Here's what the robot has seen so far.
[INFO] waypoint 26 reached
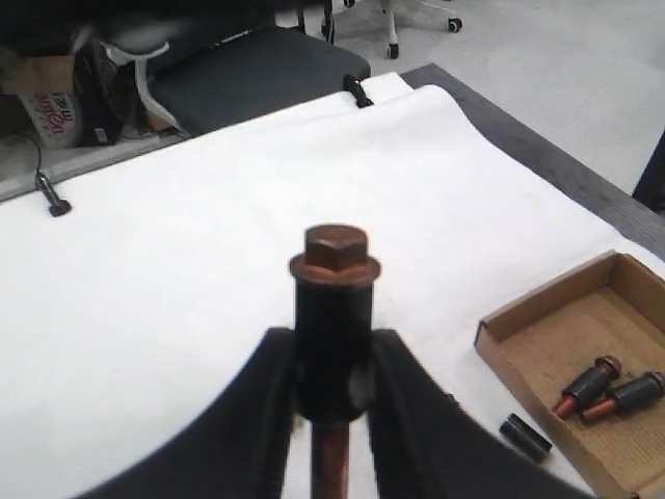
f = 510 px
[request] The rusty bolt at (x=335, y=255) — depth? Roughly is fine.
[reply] 4 inches
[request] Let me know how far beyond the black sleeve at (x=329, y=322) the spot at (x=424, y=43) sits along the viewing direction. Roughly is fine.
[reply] 85 inches
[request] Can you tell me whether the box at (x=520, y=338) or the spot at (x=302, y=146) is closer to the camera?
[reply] the box at (x=520, y=338)
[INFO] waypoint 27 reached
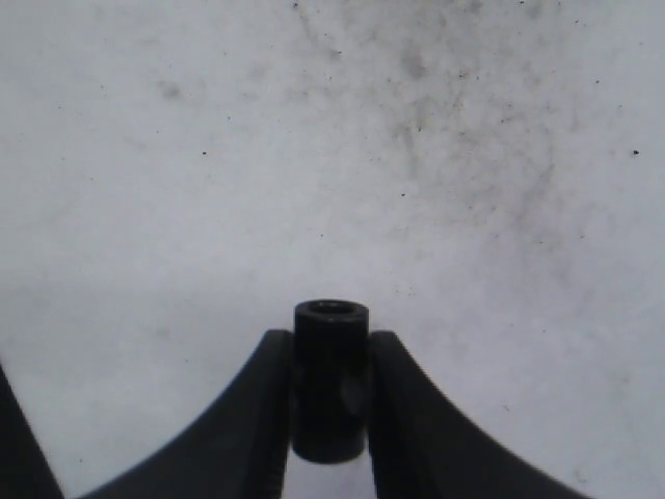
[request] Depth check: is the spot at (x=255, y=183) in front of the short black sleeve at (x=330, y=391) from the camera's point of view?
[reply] nope
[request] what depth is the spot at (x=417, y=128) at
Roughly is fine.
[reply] 11 inches
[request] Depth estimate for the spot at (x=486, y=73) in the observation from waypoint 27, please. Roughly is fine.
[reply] 12 inches
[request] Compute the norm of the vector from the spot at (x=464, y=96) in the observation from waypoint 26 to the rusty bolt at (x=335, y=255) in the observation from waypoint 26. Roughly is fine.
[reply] 25 inches
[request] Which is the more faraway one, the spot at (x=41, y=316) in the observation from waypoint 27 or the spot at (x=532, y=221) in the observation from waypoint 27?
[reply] the spot at (x=532, y=221) in the observation from waypoint 27
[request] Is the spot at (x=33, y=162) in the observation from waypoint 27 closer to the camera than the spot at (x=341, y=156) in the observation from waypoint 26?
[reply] yep
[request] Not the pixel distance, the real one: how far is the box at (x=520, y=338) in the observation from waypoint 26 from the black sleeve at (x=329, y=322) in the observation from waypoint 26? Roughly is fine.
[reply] 14 inches
